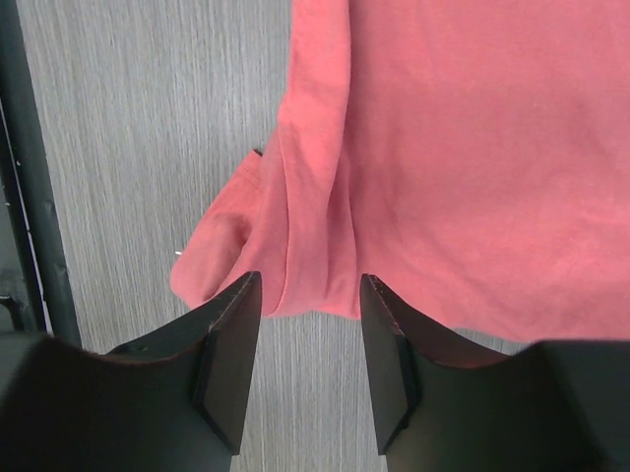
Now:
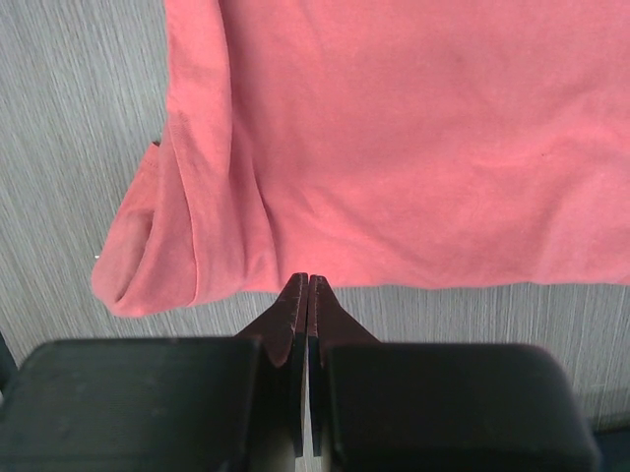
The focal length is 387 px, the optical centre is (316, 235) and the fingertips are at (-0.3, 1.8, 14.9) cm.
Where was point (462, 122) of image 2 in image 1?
[574, 170]
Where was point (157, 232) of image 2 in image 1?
[257, 238]
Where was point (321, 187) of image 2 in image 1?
[414, 217]
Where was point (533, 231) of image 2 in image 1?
out of view
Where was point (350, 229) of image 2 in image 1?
[437, 265]
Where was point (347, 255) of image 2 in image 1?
[428, 290]
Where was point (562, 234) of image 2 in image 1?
out of view
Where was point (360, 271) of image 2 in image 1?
[438, 310]
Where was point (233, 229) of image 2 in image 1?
[324, 247]
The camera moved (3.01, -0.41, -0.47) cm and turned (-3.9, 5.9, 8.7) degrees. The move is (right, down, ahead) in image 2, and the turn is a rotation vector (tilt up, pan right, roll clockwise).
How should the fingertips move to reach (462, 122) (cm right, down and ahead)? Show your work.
Match in image 1: (574, 170)
Lens distortion: small
With the camera's turn undone = (574, 170) rotated by (3.9, -5.9, -8.7) degrees = (510, 113)
Parallax in x = 510 - 462 = 48 px
Pixels from centre = 510 - 316 = 194 px
Depth = (focal length * move right - pixels from centre * move ahead) / parallax = (387 * 3.01 - 194 * (-0.47)) / 48 = (1164.87 - (-91.18)) / 48 = 1256.05 / 48 = 26.2 cm
Right of the camera = (x - centre x) * depth / focal length = (462 - 316) * 26.2 / 387 = 9.9 cm
Down from the camera = (y - centre y) * depth / focal length = (122 - 235) * 26.2 / 387 = -7.7 cm
Offset = (right, down, depth) - fingertips = (9.9, -7.7, 26.2) - (-0.3, 1.8, 14.9) = (10.2, -9.5, 11.3) cm
Between the fingers? no
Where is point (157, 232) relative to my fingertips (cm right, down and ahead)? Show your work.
Match in image 1: (257, 238)
Lens distortion: small
With the camera's turn undone = (257, 238) rotated by (3.9, -5.9, -8.7) degrees = (215, 224)
Parallax in x = 215 - 157 = 58 px
Pixels from centre = 215 - 316 = -101 px
Depth = (focal length * move right - pixels from centre * move ahead) / parallax = (387 * 3.01 - (-101) * (-0.47)) / 58 = (1164.87 - 47.47) / 58 = 1117.4 / 58 = 19.3 cm
Right of the camera = (x - centre x) * depth / focal length = (157 - 316) * 19.3 / 387 = -7.9 cm
Down from the camera = (y - centre y) * depth / focal length = (232 - 235) * 19.3 / 387 = -0.1 cm
Offset = (right, down, depth) - fingertips = (-7.9, -0.1, 19.3) - (-0.3, 1.8, 14.9) = (-7.6, -1.9, 4.4) cm
Between the fingers? no
